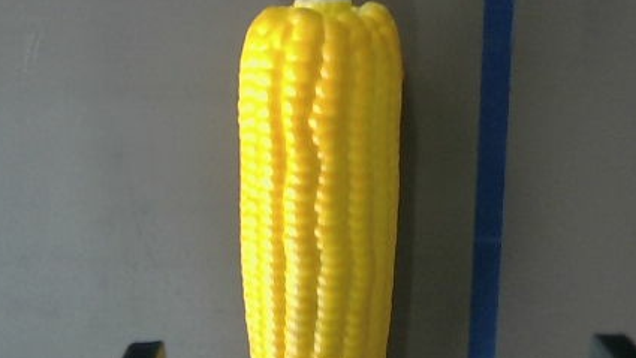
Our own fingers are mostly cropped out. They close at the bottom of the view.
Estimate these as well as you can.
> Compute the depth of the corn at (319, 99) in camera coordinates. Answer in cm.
roughly 18.7 cm
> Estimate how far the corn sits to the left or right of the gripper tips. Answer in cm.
left by 1.2 cm
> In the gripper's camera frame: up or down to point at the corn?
up
